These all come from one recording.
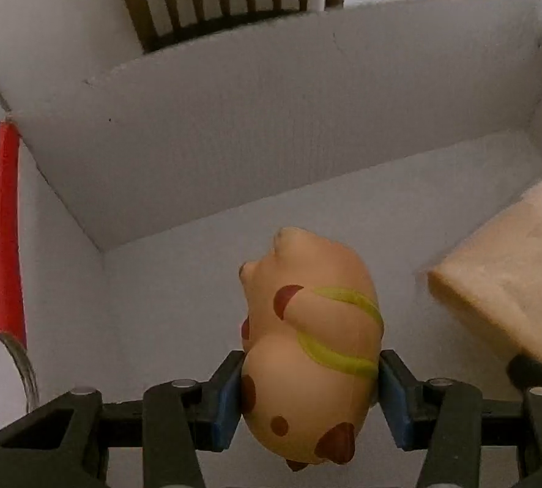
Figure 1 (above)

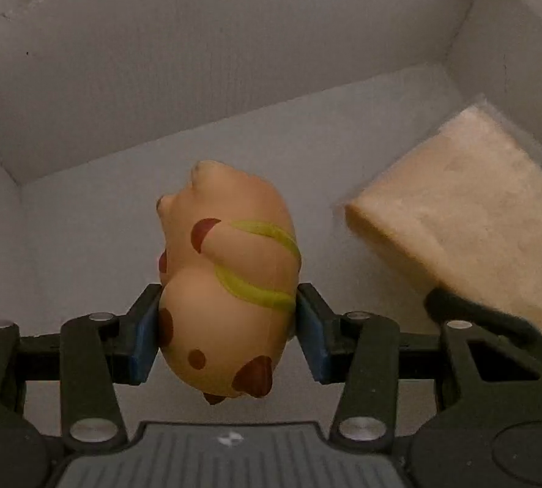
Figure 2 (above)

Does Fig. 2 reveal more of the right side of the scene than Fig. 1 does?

Yes.

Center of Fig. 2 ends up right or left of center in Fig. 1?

Right.

